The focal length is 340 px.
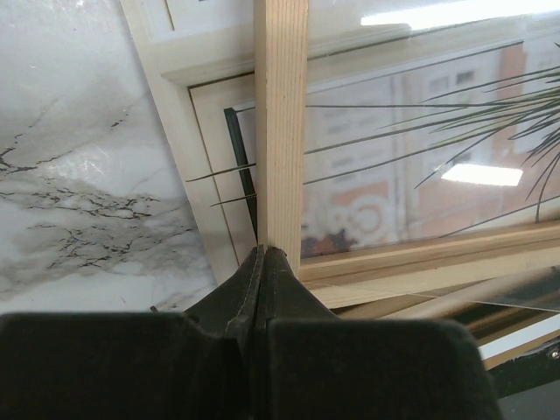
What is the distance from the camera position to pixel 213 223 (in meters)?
0.165

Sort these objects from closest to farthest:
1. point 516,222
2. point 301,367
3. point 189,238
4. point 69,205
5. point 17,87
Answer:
point 301,367
point 17,87
point 69,205
point 189,238
point 516,222

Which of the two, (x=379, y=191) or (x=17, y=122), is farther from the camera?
(x=379, y=191)

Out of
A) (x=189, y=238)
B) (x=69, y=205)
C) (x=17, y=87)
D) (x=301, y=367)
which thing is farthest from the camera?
(x=189, y=238)

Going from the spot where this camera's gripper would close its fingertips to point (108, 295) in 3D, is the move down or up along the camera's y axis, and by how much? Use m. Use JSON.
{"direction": "down", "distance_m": 0.021}

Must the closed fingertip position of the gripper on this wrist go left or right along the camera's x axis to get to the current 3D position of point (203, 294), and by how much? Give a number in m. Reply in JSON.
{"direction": "left", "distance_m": 0.035}

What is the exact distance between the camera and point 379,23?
0.144m

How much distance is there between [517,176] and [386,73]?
0.112 metres

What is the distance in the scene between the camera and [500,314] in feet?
0.829

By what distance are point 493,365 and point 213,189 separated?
275 millimetres

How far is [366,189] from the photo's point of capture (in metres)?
0.176

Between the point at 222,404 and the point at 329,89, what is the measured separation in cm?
13.0

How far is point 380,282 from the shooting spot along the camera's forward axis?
0.182 metres

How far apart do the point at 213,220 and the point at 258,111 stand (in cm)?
5.6

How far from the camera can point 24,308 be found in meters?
0.157

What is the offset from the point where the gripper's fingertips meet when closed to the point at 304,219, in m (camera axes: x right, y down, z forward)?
(0.017, -0.016, 0.023)

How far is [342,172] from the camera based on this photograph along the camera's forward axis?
168mm

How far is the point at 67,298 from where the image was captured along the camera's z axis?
0.161 m

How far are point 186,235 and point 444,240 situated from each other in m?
0.149

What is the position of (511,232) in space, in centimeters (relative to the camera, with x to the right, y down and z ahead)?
(14.4, 1.1, 21.4)

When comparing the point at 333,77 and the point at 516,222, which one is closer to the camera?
the point at 333,77

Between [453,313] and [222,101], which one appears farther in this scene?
[453,313]

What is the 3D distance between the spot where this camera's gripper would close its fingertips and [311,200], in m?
0.039

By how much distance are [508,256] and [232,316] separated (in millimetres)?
196

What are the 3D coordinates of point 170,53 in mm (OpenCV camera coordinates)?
(-43, -61, 130)

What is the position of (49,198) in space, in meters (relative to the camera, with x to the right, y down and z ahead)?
(-0.096, -0.007, 0.141)

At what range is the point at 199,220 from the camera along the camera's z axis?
0.162 metres
